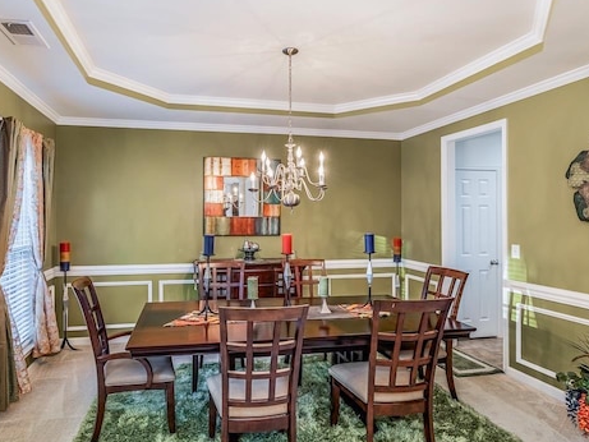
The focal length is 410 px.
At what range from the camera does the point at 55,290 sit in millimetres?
4367

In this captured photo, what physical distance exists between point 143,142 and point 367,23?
299cm

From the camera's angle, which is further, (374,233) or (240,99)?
(374,233)

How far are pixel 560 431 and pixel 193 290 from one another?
3514 mm

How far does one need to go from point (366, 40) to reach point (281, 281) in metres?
2.40

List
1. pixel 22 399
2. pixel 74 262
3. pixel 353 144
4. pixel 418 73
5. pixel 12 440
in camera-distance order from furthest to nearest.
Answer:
1. pixel 353 144
2. pixel 74 262
3. pixel 418 73
4. pixel 22 399
5. pixel 12 440

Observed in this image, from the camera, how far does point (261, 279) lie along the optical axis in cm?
450

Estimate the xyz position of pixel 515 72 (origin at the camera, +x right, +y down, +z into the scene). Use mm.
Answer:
(1660, -1133, 3326)

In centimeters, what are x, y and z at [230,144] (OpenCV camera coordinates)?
(-79, -93, 495)

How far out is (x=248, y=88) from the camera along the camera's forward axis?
3.93m

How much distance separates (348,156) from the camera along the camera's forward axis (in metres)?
5.44

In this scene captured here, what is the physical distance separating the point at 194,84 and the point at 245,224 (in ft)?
5.94

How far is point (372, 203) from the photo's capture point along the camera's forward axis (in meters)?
5.55

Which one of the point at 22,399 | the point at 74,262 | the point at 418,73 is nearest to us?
the point at 22,399

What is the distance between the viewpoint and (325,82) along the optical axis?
383cm

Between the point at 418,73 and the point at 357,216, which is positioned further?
the point at 357,216

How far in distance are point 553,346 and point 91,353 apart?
165 inches

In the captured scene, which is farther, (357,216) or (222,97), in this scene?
(357,216)

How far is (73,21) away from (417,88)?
3.06 metres

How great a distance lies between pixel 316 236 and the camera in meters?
5.29

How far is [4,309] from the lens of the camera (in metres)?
2.78

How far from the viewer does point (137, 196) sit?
15.2 feet

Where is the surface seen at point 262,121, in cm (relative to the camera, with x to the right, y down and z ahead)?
(-39, -117, 483)
